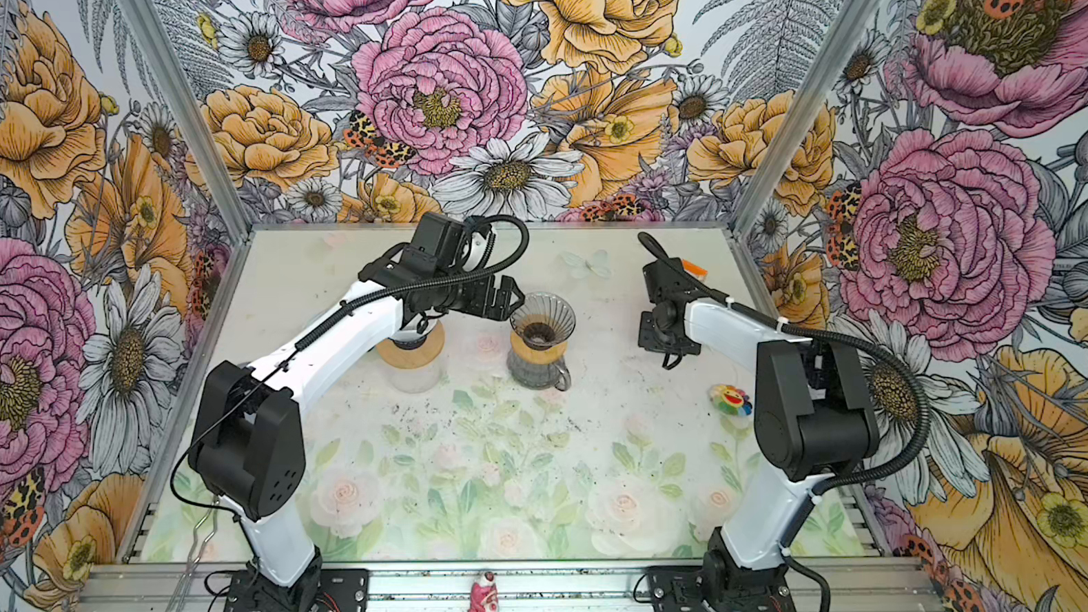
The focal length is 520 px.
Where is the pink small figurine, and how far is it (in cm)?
(484, 595), 71.7 cm
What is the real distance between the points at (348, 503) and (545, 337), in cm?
42.6
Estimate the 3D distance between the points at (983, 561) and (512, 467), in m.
0.638
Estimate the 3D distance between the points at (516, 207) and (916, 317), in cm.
75.7
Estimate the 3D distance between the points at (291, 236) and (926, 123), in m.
1.201
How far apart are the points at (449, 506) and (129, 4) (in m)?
0.960
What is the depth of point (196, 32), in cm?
92.4
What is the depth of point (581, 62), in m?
0.977
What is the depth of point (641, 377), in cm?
98.9
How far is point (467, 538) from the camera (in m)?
0.810
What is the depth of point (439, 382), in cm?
97.7
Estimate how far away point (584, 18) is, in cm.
91.6
